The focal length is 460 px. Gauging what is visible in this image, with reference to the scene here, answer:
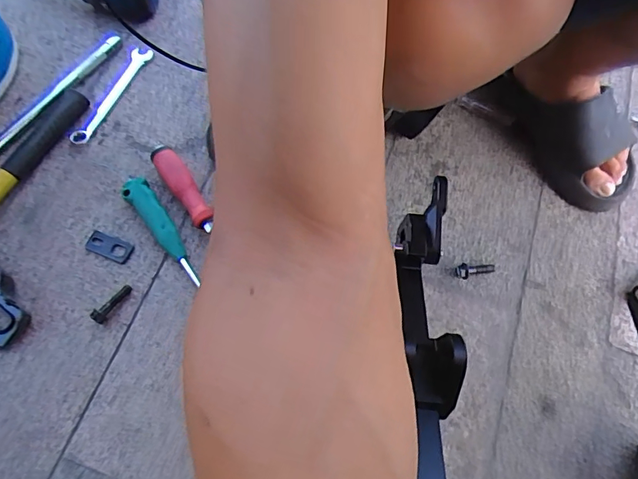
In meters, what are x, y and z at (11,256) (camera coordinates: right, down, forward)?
(-0.341, 0.019, 0.512)

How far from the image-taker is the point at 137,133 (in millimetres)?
590

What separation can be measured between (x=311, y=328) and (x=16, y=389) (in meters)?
0.436

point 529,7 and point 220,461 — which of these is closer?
point 220,461

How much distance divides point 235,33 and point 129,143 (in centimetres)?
47.8

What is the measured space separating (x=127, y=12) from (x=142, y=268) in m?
0.361

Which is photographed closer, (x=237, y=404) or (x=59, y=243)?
(x=237, y=404)

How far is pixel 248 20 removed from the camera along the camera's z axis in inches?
6.11

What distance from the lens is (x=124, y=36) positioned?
63.3cm

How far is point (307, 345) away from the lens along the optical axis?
0.172 metres

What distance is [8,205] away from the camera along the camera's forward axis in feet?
1.799

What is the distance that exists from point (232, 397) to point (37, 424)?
395 mm

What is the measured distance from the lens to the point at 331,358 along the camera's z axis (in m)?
0.172

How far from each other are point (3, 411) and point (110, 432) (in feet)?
0.358

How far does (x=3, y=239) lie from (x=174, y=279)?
198 millimetres

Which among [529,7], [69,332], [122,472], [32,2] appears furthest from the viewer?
[32,2]

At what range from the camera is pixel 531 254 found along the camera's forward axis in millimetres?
551

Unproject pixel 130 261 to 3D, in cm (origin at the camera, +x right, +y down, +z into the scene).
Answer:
(-21.6, 2.5, 52.6)

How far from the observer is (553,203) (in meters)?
0.575

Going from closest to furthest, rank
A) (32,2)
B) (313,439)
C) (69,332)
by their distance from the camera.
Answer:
(313,439) → (69,332) → (32,2)

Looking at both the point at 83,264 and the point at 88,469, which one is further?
the point at 83,264

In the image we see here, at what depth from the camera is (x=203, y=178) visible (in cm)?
56.7

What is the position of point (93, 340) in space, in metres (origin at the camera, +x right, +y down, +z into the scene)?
(-0.240, 0.107, 0.490)
